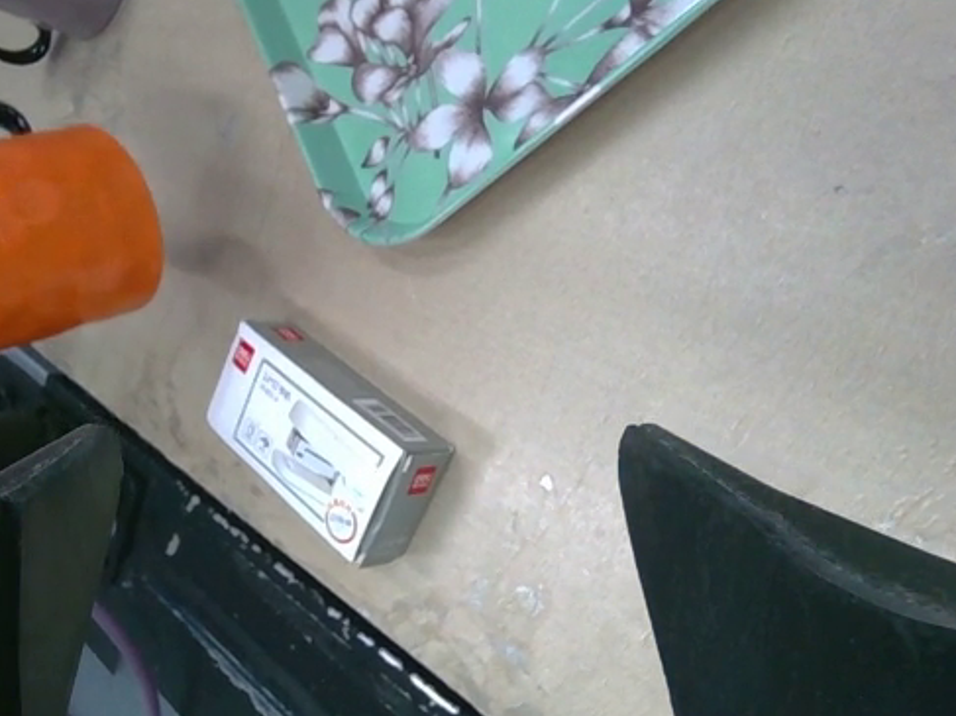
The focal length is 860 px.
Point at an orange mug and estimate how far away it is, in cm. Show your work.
Pixel: (22, 216)
Opposite edges: (2, 140), (49, 336)
Size in the image = √((49 - 2)² + (336 - 140)²) = 202 px
Real size ≈ 8.3 cm
Distance = focal length · real size / size in the image = 860 · 8.3 / 202 = 35.3 cm
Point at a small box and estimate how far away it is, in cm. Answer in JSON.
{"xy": [346, 456], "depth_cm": 33.8}
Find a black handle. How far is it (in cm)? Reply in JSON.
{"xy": [16, 55], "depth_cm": 55.3}
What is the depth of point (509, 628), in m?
0.327
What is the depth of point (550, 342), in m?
0.319
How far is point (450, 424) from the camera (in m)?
0.348
